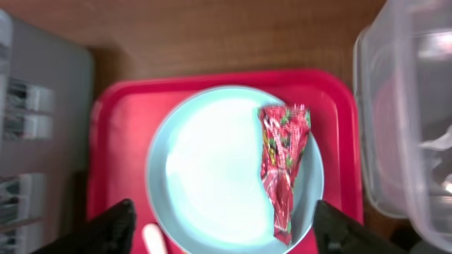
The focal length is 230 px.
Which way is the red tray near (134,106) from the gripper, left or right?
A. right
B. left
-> B
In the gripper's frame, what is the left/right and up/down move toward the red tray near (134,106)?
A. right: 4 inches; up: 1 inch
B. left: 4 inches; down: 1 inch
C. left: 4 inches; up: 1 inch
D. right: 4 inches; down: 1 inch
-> B
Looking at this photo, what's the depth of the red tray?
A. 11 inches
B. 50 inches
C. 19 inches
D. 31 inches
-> A
